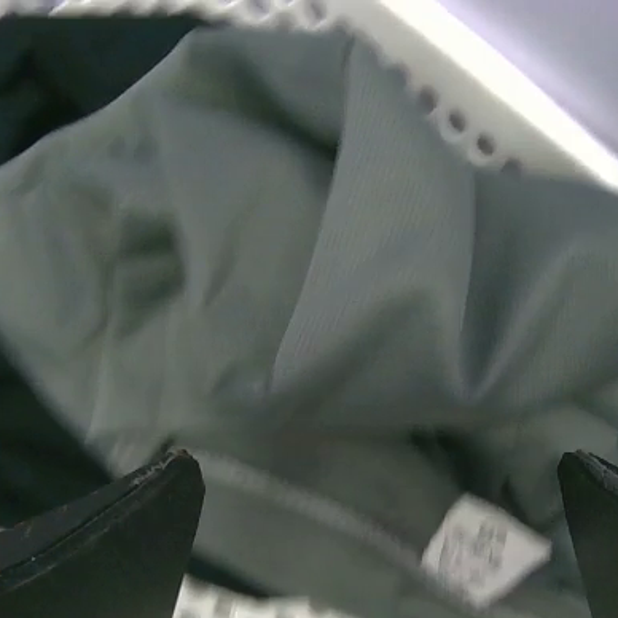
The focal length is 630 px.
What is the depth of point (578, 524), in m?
0.140
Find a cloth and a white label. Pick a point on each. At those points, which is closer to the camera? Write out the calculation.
Cloth: pixel (336, 322), depth ≈ 12.5 cm
White label: pixel (478, 553), depth ≈ 16.1 cm
Depths: 12.5 < 16.1
Answer: cloth
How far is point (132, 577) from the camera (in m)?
0.112
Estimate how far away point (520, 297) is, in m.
0.134
